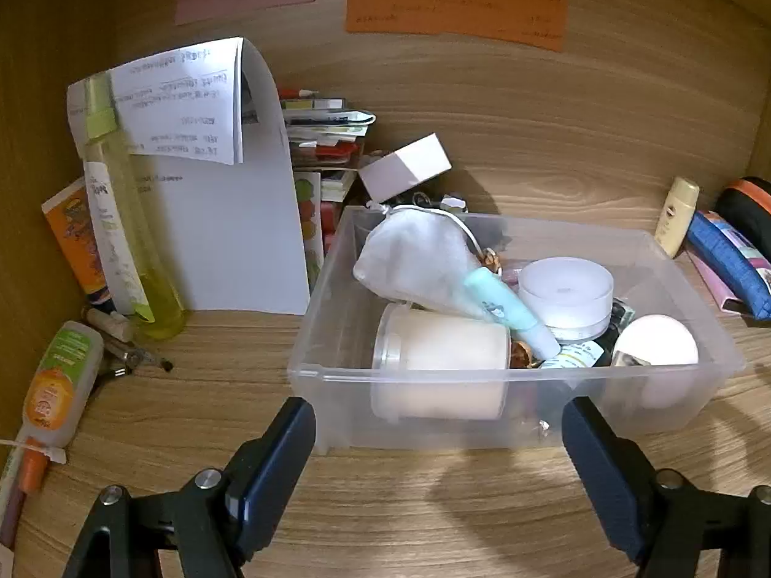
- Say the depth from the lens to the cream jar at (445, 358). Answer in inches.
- The cream jar at (445, 358) sits 7.2 inches from the camera.
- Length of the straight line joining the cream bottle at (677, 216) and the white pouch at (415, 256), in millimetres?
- The actual distance between the cream bottle at (677, 216) and the white pouch at (415, 256) is close to 344 millimetres.
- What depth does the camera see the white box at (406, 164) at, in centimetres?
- The distance between the lens and the white box at (406, 164) is 29.3 centimetres.
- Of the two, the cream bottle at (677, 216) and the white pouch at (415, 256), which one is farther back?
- Seen from the camera, of the cream bottle at (677, 216) and the white pouch at (415, 256) the further one is the cream bottle.
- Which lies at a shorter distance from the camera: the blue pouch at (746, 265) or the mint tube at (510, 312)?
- The nearer to the camera, of the blue pouch at (746, 265) and the mint tube at (510, 312), is the mint tube.
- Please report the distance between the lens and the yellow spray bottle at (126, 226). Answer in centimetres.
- The distance from the camera to the yellow spray bottle at (126, 226) is 19.7 centimetres.
